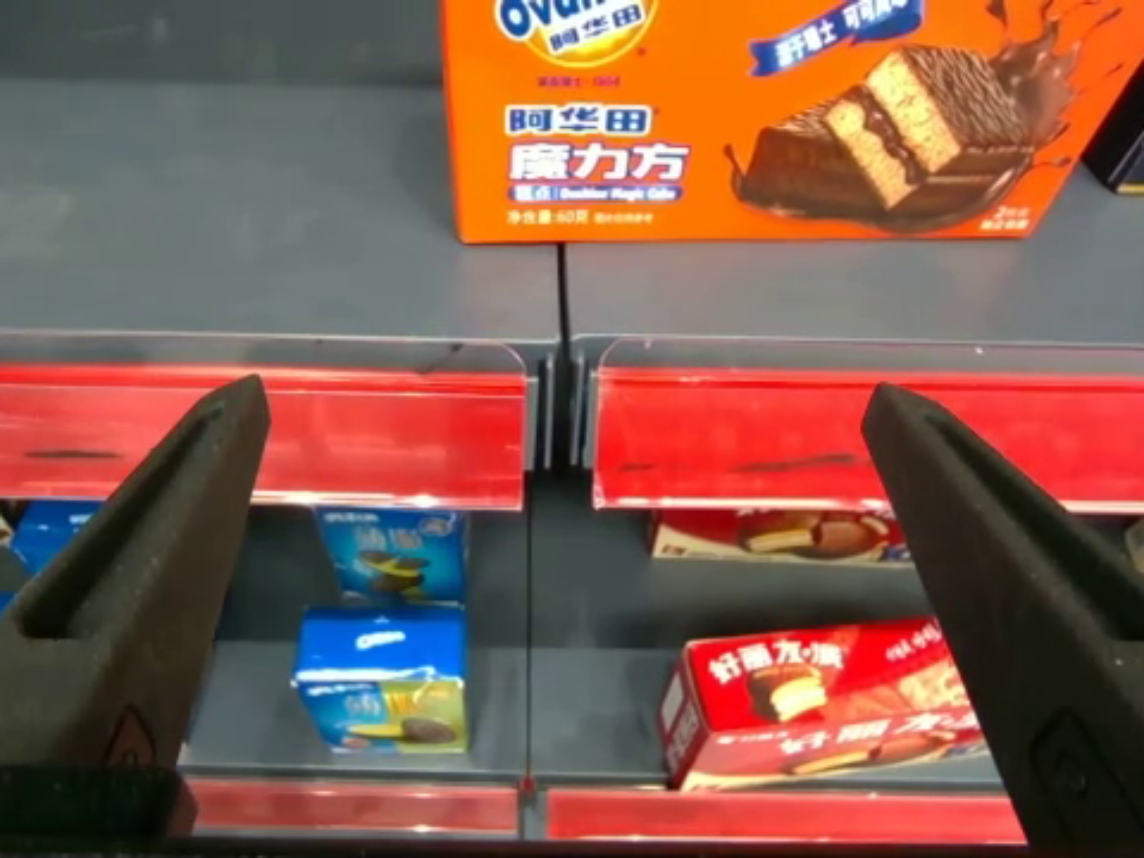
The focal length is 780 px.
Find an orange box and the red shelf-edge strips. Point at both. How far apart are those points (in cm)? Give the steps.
Orange box: at (747, 120), depth: about 20.5 cm
Red shelf-edge strips: at (330, 430), depth: about 21.5 cm
Difference in the image plane: about 13.9 cm
Depth difference = 21.5 - 20.5 = 1.0 cm
Total distance = sqrt(difference in the image plane^2 + depth difference^2) = sqrt(13.9^2 + 1.0^2) = 13.9 cm
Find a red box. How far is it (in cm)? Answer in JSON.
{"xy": [832, 701], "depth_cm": 45.3}
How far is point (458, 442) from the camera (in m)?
0.217
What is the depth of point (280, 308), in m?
0.219
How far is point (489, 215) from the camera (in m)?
0.226
